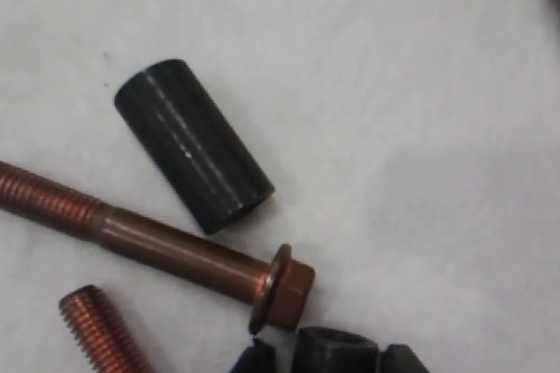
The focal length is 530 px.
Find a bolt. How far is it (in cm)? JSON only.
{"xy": [148, 238], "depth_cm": 10.9}
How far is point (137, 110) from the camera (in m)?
0.106
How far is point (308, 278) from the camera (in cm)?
10.8
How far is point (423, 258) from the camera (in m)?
0.126
